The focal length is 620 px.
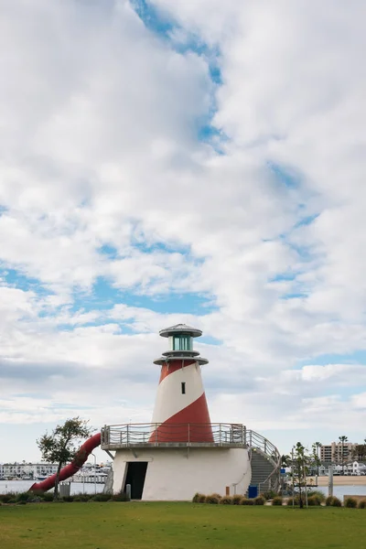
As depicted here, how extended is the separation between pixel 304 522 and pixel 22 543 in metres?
10.4

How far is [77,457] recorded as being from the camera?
134ft

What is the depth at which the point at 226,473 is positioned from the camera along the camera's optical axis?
123 ft

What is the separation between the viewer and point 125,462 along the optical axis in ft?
125

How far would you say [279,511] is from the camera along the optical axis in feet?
88.4

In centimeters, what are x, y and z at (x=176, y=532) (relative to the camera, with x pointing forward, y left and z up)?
(1891, 21, -786)

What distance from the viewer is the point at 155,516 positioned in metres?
24.5

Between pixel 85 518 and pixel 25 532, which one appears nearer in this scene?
pixel 25 532

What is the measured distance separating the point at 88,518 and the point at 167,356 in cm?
1660

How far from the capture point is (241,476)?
38344 millimetres

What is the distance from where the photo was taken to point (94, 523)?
2166cm

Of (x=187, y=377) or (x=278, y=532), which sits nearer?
(x=278, y=532)

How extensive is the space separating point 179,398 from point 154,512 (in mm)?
12408

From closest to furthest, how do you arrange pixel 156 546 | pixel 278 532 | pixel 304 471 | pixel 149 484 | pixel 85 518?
pixel 156 546 < pixel 278 532 < pixel 85 518 < pixel 304 471 < pixel 149 484

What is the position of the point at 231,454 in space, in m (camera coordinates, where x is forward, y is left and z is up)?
(38.03, -3.01, -11.04)

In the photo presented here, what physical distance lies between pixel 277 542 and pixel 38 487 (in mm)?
35451

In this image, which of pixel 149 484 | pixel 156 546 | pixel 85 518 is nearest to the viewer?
pixel 156 546

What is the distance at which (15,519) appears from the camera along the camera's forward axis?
23.4m

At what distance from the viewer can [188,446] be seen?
36.5 meters

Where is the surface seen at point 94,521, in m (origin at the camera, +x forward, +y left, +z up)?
(22.72, 3.24, -9.05)

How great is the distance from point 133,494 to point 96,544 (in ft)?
88.4

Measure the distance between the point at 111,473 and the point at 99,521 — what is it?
2038 centimetres

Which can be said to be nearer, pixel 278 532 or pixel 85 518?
pixel 278 532
